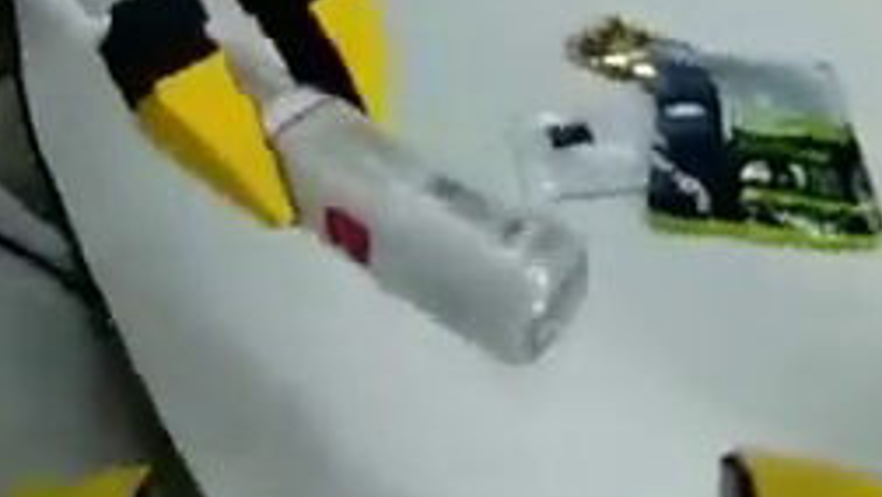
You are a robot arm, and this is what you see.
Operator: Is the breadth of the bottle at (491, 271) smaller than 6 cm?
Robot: yes
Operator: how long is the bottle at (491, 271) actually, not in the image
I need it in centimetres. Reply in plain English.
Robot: Approximately 8.5 cm.
